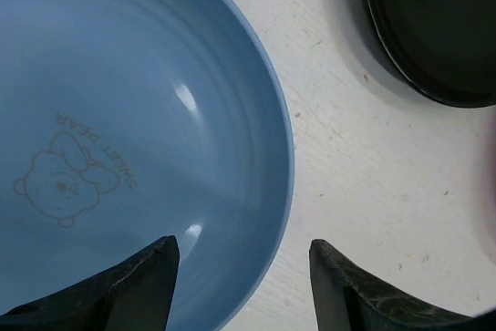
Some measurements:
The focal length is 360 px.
how much to nudge the hand left or right for the light blue plate at x=108, y=148
Give it in millimetres.
Answer: 62 mm left
I need to line up with the black plate at x=462, y=38. How far sideways? Give it in millimetres.
Answer: 116 mm right
please estimate depth for the black plate at x=462, y=38
Give it in millimetres.
Answer: 190 mm
how far do I still have to push forward to be even with the light blue plate at x=108, y=148
Give it in millimetres.
Answer: 41 mm
